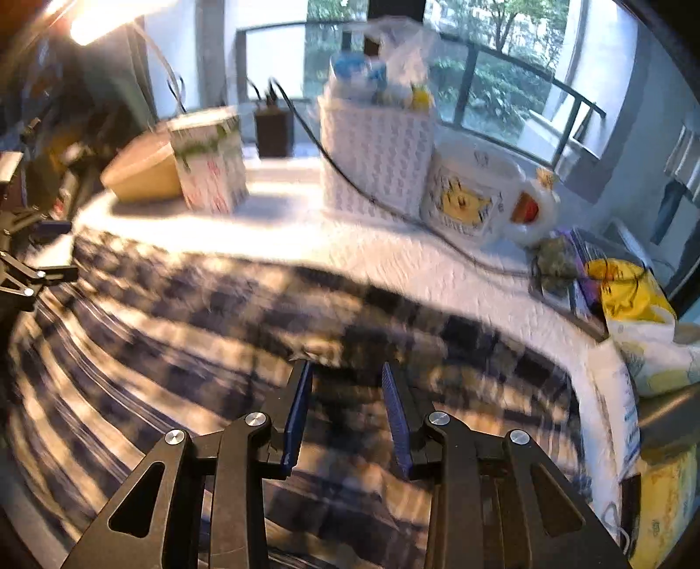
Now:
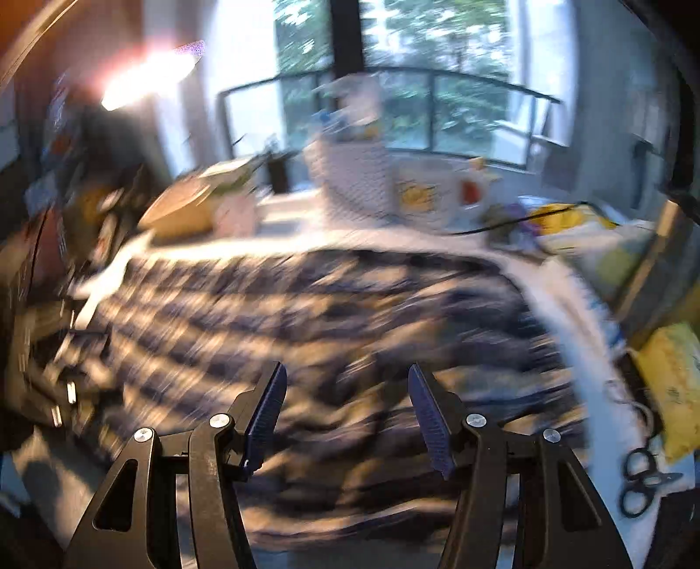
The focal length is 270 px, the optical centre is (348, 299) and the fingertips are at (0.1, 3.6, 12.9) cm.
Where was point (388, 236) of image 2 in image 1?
[410, 256]
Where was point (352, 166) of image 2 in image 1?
[378, 140]
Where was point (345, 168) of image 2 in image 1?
[368, 140]
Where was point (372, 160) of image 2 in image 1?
[408, 137]
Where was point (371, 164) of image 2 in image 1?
[404, 142]
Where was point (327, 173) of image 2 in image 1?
[342, 142]
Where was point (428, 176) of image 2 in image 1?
[478, 178]
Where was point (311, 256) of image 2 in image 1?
[296, 277]
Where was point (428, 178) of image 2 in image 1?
[479, 181]
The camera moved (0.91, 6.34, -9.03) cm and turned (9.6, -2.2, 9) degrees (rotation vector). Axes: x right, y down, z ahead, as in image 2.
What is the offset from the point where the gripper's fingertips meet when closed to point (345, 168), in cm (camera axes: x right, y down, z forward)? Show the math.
Same point in image 1: (368, 140)
Lens distortion: significant, but it mostly cancels in the depth
Corrected for the turn = (368, 140) rotated by (-9.6, 2.2, -9) degrees = (357, 194)
Parallax in y = 194 - 168 = 26 px
Pixels from centre = 194 - 299 = -105 px
Depth = (focal length * move down - pixels from centre * move ahead) / parallax = (270 * 6.34 - (-105) * (-9.03)) / 26 = (1711.8 - 948.15) / 26 = 763.65 / 26 = 29.4 cm
Right of the camera ~ -0.4 cm
Down from the camera ~ -15.6 cm
Offset = (right, down, depth) - fingertips = (-0.4, -15.6, 29.4) - (0.1, 3.6, 12.9) = (-0.5, -19.2, 16.5) cm
Between the fingers? no
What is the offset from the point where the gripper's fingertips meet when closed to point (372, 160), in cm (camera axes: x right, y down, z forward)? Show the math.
Same point in image 1: (408, 137)
Lens distortion: too large to triangulate
Estimated depth ~ 28.9 cm
Right of the camera ~ 2.9 cm
Down from the camera ~ -16.5 cm
Offset = (right, down, depth) - fingertips = (2.9, -16.5, 28.9) - (0.1, 3.6, 12.9) = (2.8, -20.1, 16.0) cm
Between the fingers? no
